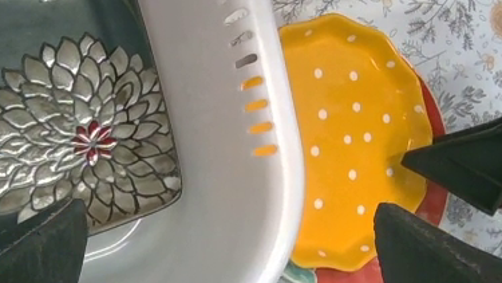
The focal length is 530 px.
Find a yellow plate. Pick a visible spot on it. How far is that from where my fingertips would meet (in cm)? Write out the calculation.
Where the fingertips would meet: at (229, 213), depth: about 14.9 cm
Yellow plate: at (356, 90), depth: about 42.8 cm
Ahead = object depth - fingertip depth = 42.8 - 14.9 = 27.9 cm
Right of the fingertips: about 10.1 cm
Down from the fingertips: about -6.6 cm
Straight-line distance = sqrt(ahead^2 + right^2 + down^2) = sqrt(27.9^2 + 10.1^2 + (-6.6)^2) = 30.4 cm
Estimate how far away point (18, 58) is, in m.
0.335
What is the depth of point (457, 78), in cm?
51.5
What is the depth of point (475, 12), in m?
0.532
